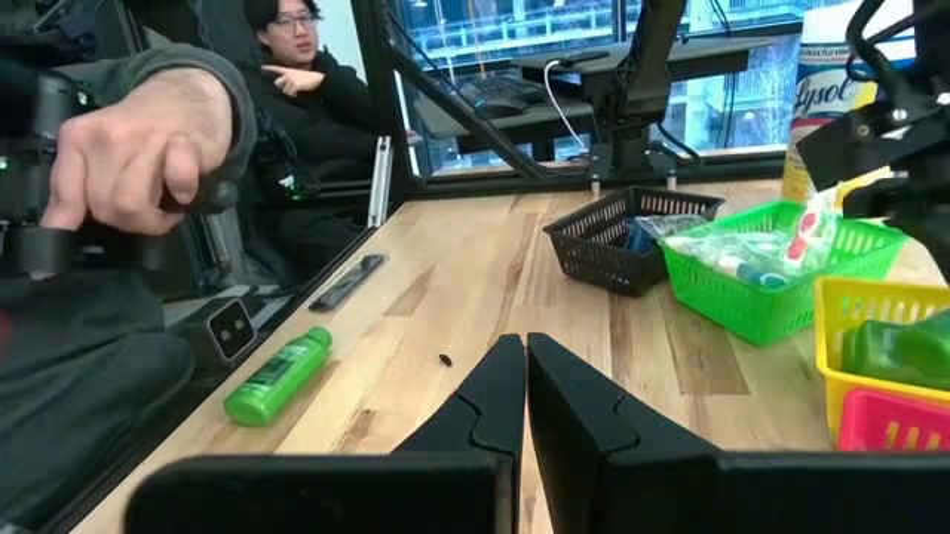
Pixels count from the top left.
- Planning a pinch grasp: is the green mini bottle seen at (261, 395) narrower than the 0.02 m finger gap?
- No.
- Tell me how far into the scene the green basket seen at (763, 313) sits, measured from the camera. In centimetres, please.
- About 33.6 cm.
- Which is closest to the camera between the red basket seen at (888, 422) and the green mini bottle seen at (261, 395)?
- The red basket.
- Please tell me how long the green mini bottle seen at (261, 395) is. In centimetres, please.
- About 9.5 cm.
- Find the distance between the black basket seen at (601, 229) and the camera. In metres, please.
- About 0.533 m.
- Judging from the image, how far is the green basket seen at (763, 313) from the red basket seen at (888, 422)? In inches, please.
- About 5.0 in.
